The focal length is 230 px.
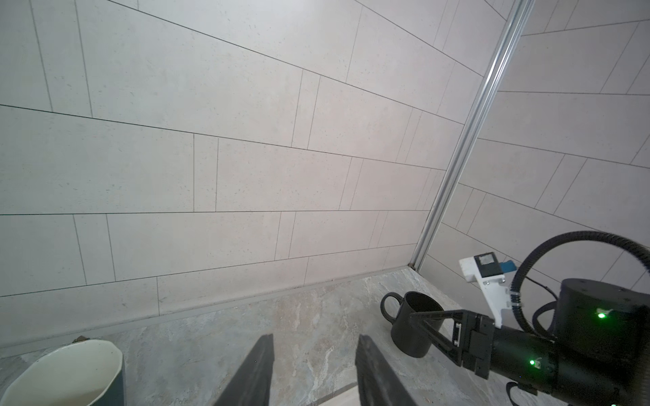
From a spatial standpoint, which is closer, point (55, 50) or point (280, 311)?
point (55, 50)

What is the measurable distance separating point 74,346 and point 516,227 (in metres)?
0.900

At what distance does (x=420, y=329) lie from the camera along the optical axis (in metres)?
0.342

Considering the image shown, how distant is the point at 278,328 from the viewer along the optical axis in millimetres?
471

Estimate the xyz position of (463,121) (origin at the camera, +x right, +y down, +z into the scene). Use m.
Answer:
(0.456, -0.267, 0.687)

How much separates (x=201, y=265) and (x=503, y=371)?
50.9 centimetres

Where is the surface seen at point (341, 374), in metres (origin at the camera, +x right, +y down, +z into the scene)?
(0.051, 0.269, 0.411)

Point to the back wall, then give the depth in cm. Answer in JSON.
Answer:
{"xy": [211, 176], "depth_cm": 41.2}

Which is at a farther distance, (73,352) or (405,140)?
(405,140)

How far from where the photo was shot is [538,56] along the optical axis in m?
0.576

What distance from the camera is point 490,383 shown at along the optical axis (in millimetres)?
458

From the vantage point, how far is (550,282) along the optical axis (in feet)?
1.830

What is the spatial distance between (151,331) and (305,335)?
0.938 feet

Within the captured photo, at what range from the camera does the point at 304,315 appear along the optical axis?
0.515 metres

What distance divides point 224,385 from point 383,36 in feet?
2.169

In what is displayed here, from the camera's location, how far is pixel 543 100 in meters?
0.570

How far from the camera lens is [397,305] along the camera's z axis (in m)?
0.612

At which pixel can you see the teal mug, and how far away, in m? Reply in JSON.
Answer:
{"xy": [66, 372], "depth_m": 0.253}

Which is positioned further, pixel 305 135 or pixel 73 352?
pixel 305 135
